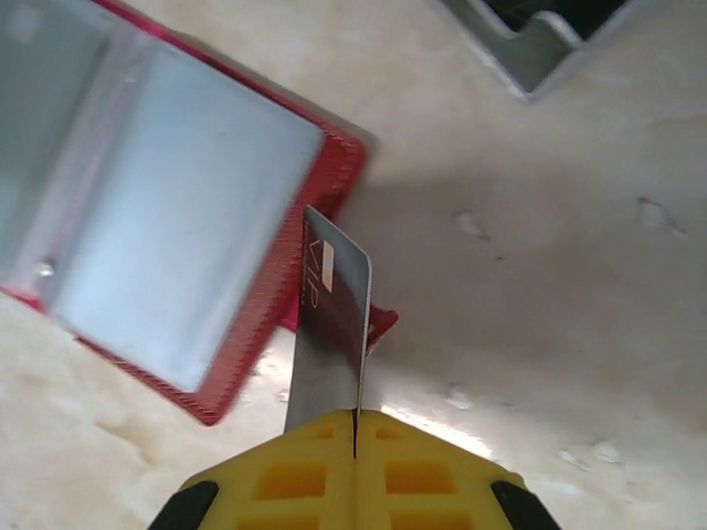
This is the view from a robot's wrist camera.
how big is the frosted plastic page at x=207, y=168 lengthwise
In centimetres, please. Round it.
10
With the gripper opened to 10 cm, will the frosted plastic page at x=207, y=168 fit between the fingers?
yes
